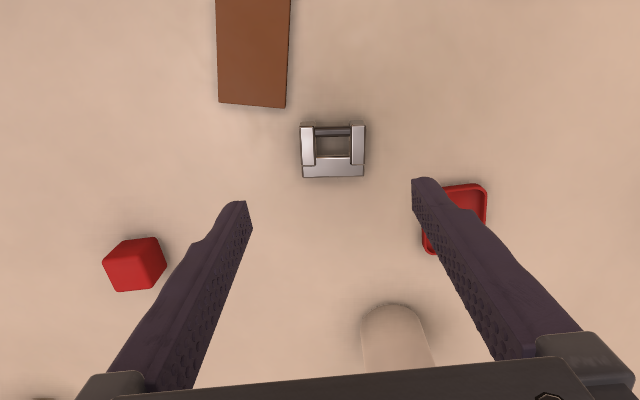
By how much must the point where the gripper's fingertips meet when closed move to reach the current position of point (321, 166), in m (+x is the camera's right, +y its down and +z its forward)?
(-0.003, -0.028, 0.095)

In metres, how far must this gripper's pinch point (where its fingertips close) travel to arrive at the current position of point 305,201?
0.12

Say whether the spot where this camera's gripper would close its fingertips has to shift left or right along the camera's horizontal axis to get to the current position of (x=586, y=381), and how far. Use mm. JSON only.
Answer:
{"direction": "right", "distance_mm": 44}

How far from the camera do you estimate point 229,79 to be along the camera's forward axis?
9.60 inches

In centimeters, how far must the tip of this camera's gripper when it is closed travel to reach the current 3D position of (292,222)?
13.6

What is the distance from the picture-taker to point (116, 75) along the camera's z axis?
250mm

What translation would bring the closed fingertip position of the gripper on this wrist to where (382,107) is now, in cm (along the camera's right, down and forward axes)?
(4.3, -7.3, 9.0)

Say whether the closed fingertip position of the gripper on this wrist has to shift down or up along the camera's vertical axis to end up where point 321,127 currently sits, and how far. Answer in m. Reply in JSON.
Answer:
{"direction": "up", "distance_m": 0.056}

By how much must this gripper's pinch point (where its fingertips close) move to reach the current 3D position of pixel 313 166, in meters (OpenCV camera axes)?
(-0.010, -0.028, 0.092)

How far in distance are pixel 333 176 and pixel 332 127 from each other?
3.9 cm

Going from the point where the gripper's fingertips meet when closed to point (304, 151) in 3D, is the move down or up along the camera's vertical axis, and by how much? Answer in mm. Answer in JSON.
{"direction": "up", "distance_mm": 39}

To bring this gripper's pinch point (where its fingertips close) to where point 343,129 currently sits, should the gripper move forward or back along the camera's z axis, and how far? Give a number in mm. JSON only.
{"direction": "forward", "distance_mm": 81}

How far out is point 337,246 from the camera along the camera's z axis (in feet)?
1.02

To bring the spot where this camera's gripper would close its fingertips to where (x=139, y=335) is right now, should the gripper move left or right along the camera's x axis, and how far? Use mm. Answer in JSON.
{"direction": "left", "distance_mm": 53}

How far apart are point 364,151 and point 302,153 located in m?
0.05

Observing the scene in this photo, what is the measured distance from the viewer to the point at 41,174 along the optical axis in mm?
283

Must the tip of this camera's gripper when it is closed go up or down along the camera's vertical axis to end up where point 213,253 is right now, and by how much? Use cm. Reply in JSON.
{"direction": "down", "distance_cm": 1.8}

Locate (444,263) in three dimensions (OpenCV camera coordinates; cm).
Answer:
(4.4, 2.3, 12.0)

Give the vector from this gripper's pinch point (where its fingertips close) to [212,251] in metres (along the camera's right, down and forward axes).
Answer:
(-0.045, 0.017, -0.042)

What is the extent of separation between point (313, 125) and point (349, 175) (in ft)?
0.16
